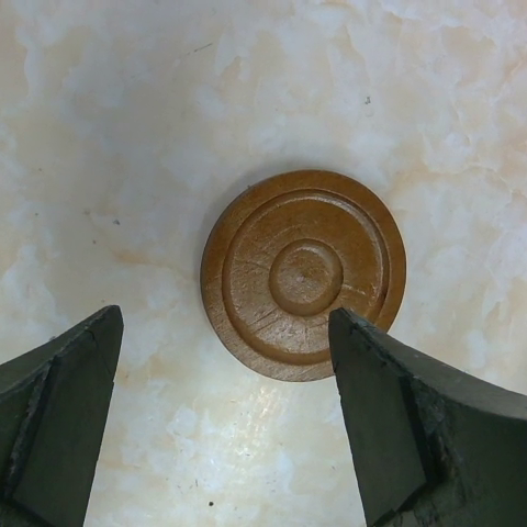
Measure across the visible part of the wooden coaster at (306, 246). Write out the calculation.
Actual span ≈ 10.8 cm
Edge pixels: (220, 338), (383, 204)
Span in the image = sqrt((383 - 220)^2 + (338 - 204)^2) = 211 px
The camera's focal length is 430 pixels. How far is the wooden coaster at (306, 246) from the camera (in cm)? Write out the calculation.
Distance = focal length * actual span / span in the image = 430 * 10.8 / 211 = 22.0 cm
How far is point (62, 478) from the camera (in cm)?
9.6
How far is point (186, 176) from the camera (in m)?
0.21
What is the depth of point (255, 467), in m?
0.24
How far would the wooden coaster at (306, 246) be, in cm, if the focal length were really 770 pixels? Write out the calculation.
Distance = focal length * actual span / span in the image = 770 * 10.8 / 211 = 39.4 cm
